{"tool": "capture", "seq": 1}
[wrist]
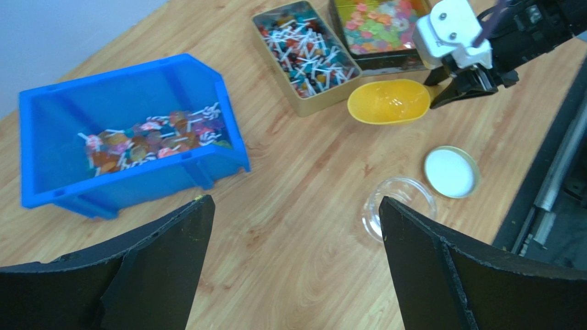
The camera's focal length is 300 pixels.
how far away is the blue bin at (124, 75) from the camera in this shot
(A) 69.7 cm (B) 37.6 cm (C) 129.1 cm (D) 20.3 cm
B
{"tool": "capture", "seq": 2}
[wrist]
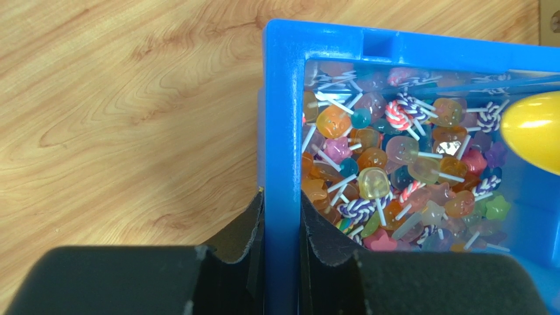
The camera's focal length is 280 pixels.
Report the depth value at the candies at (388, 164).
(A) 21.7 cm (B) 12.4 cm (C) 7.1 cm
A
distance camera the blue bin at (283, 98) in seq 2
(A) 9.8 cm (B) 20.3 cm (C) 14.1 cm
A
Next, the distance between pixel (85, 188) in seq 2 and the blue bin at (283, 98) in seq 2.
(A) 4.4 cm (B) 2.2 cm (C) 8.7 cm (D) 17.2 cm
D
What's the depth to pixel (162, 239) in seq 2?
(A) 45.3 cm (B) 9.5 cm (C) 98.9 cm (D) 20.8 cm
D
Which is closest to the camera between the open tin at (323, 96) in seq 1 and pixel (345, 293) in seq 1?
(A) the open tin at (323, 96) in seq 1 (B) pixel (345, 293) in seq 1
B
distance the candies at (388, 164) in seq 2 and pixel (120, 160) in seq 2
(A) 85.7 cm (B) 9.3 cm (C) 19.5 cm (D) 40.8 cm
C
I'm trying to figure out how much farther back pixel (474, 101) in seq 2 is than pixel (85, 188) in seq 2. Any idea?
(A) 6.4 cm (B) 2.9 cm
B
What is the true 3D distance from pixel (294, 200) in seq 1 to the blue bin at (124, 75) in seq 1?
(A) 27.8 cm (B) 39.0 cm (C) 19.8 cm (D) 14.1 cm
A
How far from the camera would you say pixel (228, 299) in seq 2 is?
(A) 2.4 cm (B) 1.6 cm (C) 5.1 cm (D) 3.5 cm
C
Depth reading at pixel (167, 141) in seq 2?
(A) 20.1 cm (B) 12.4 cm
A
